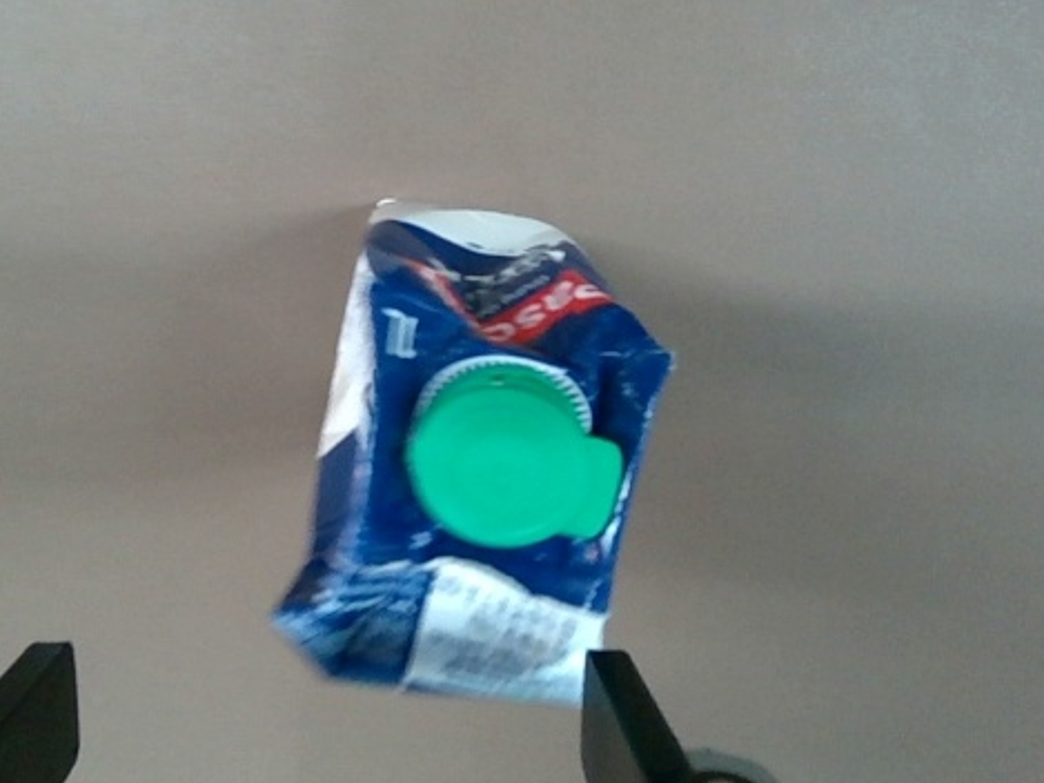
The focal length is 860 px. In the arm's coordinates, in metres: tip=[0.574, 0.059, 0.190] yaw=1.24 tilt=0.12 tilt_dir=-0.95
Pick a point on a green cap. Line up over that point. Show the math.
Green cap: pixel (510, 470)
Where the gripper would land: (338, 670)
Error right in the picture ≈ 0.031 m
Error up in the picture ≈ 0.041 m
Picture right, in the arm's axes = (cos(yaw), sin(yaw)) = (cos(1.24), sin(1.24)) = (0.325, 0.946)
Picture up, in the arm's axes = (-sin(yaw), cos(yaw)) = (-0.946, 0.325)
Move = error right × picture right + error up × picture up = 0.031 × (0.325, 0.946) + 0.041 × (-0.946, 0.325) = (-0.029, 0.043) m
New position = tip + move = (0.574, 0.059) + (-0.029, 0.043) = (0.545, 0.102) m
Length of the move = √((-0.029)² + 0.043²) = 0.052 m
Lined up to begin with (within 0.02 m)? 0.052 ≥ 0.02, so no
